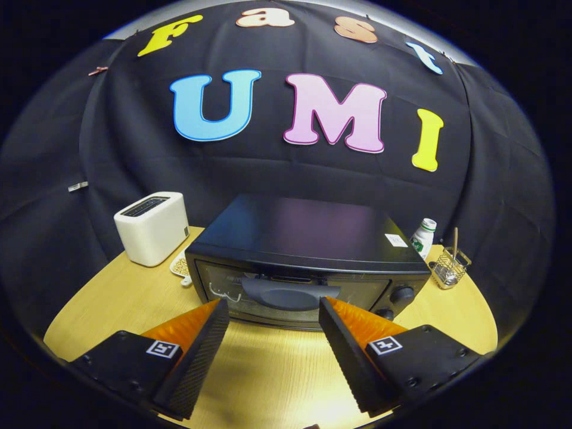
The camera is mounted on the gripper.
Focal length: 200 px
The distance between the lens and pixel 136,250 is 14.3 inches.
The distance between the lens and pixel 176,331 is 3.2 inches.
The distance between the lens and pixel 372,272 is 8.1 inches.
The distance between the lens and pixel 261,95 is 22.4 inches.
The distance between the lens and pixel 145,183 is 26.2 inches.
